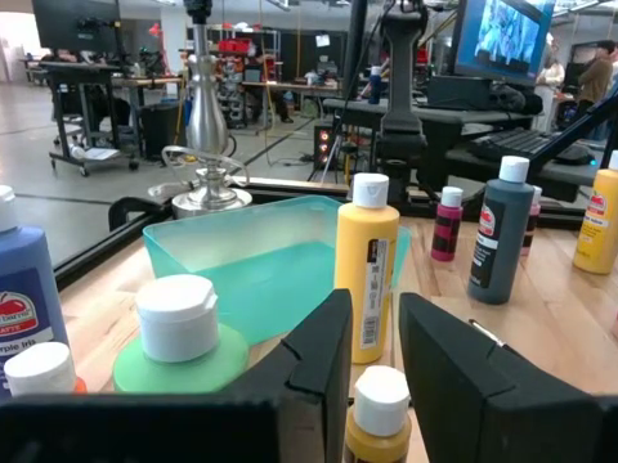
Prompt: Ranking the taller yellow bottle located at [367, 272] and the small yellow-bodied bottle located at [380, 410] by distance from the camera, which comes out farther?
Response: taller yellow bottle

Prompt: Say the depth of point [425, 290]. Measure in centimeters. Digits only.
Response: 49.2

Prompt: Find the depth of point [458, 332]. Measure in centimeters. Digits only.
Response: 7.8

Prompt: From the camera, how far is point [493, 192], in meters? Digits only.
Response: 0.430

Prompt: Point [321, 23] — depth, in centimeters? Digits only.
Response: 464.8

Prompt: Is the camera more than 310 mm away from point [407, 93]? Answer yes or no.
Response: yes

